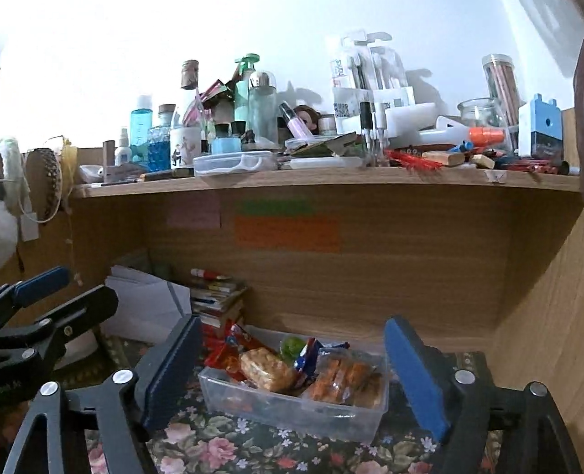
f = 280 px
The camera depth at the point at column 276, row 106 is 372 mm.
How much farther the point at column 390, row 198 is than the point at column 217, row 411 from the camera: 81 mm.
The depth of the point at column 178, row 472 is 229 mm.
